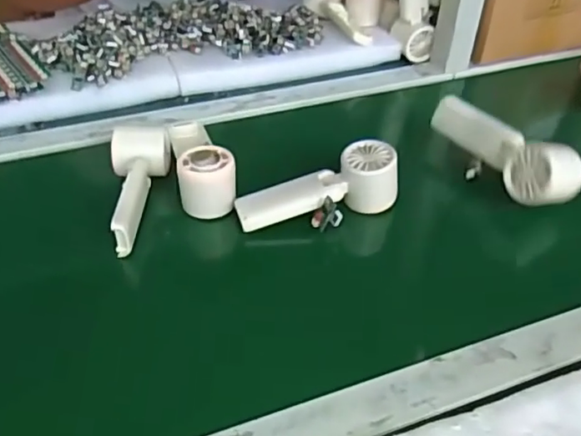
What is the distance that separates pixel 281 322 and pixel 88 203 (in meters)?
0.281

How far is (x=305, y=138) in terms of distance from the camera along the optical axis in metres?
0.894

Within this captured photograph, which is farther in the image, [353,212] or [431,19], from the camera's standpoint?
[431,19]

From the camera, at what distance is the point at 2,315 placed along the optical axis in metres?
0.634

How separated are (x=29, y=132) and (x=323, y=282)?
38.7cm

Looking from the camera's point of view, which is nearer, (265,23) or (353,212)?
(353,212)

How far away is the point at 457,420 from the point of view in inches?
15.34

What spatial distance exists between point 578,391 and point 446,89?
52.2 centimetres

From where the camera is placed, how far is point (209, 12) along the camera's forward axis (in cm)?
77.9

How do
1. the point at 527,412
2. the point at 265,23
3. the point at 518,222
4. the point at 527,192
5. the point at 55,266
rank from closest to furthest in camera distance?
1. the point at 527,412
2. the point at 527,192
3. the point at 518,222
4. the point at 55,266
5. the point at 265,23

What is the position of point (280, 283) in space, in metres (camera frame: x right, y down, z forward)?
(-0.012, 0.074, 0.628)

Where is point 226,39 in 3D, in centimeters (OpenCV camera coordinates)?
(-8.7, -24.3, 75.6)

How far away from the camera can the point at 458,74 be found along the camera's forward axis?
796 mm

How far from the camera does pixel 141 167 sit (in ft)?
1.792

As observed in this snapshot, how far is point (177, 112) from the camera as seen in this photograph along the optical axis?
0.706 meters

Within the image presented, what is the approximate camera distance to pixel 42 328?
0.663 meters

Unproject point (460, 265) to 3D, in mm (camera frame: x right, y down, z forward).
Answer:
(188, 52, 623)

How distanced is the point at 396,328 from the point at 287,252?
14.7cm

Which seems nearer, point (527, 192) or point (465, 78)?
point (527, 192)

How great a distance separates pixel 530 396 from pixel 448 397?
0.057 meters

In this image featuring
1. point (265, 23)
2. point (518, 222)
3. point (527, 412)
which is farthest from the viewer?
point (265, 23)

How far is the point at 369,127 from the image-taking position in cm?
88.5

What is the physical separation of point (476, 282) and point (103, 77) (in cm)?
50.5
